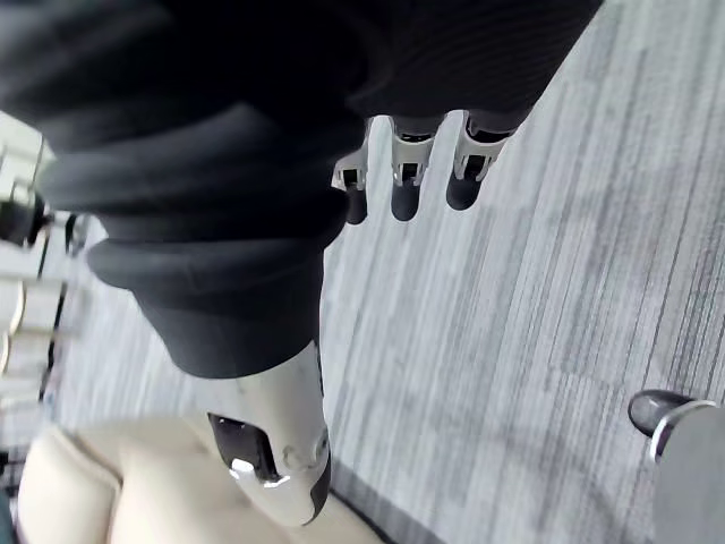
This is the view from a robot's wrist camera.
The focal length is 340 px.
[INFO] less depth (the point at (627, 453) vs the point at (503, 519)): The point at (627, 453)
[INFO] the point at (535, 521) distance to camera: 502 millimeters
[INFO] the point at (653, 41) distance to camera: 505 millimeters
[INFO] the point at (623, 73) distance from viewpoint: 524 millimeters
